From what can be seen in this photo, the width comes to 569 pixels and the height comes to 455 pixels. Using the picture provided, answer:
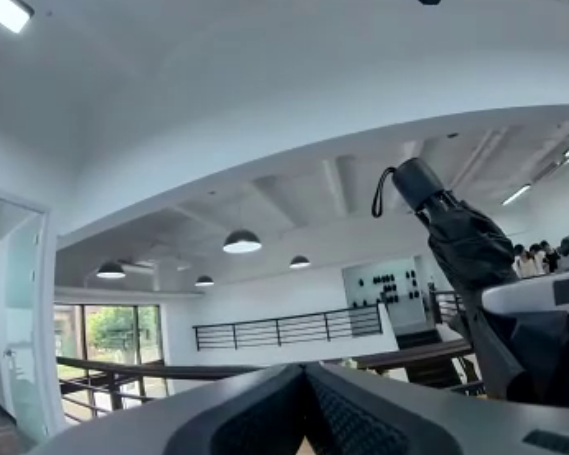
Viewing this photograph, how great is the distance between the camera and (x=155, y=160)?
5.365 ft

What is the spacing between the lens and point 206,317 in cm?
671.6

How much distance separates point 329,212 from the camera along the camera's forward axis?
19.780 ft

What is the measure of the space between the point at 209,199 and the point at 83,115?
2.46m

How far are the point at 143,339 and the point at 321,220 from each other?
557.7cm

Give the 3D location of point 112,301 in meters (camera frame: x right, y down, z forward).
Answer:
(-3.676, 1.514, 4.557)

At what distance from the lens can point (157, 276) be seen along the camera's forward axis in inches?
176.70

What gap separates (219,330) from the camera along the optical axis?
21.295ft

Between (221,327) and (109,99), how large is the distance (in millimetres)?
6069

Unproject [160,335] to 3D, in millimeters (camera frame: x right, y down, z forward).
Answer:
(-3352, 2855, 5886)

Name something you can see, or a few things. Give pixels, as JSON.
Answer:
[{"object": "umbrella", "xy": [466, 266]}]

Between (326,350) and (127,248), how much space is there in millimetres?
5208

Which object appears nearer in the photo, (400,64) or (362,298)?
(400,64)

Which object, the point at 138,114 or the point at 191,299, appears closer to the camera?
the point at 138,114

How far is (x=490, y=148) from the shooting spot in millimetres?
3430

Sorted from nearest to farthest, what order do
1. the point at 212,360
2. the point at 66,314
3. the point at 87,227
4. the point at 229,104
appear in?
1. the point at 229,104
2. the point at 87,227
3. the point at 66,314
4. the point at 212,360

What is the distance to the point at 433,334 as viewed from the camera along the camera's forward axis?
5511 mm

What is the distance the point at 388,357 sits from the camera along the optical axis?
0.98 metres
